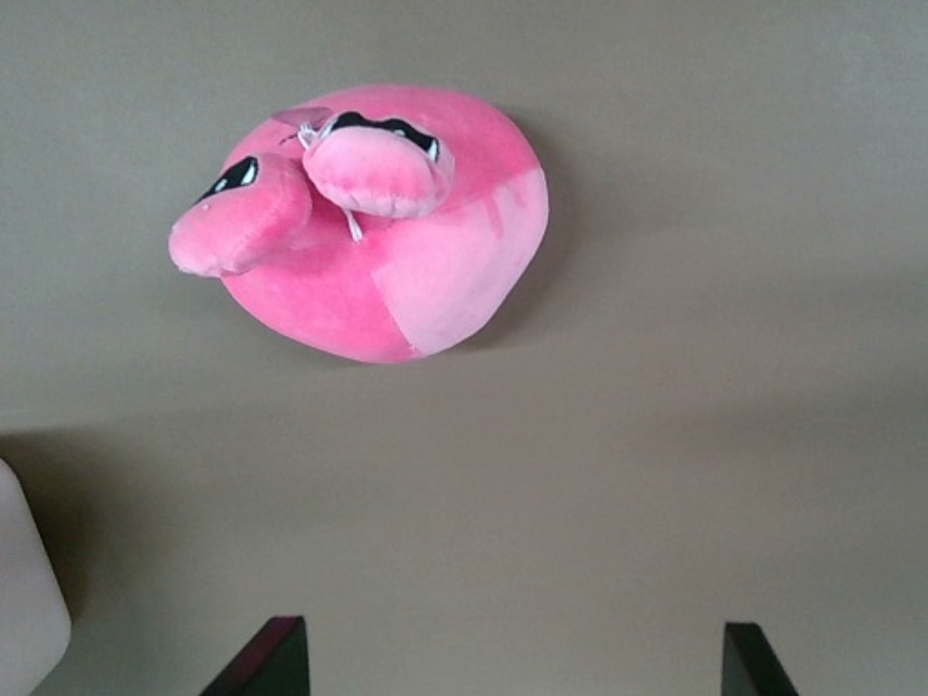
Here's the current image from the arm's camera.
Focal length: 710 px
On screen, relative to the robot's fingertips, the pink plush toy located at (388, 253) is higher.
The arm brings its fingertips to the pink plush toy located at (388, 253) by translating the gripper 7 cm left, 10 cm up and 17 cm forward.
